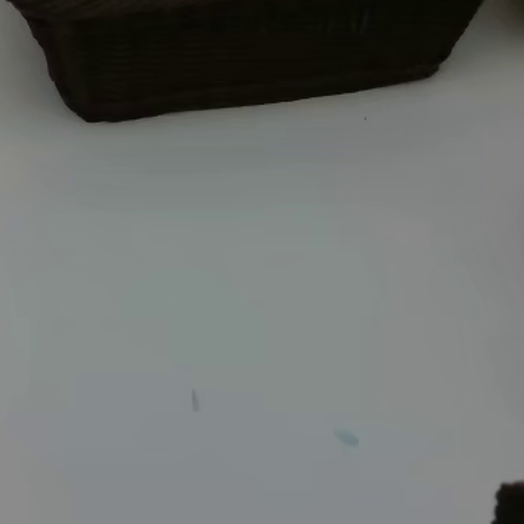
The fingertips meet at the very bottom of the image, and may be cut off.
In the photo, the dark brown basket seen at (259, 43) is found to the right of the gripper.
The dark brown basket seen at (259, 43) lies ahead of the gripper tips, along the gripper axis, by 15.7 inches.
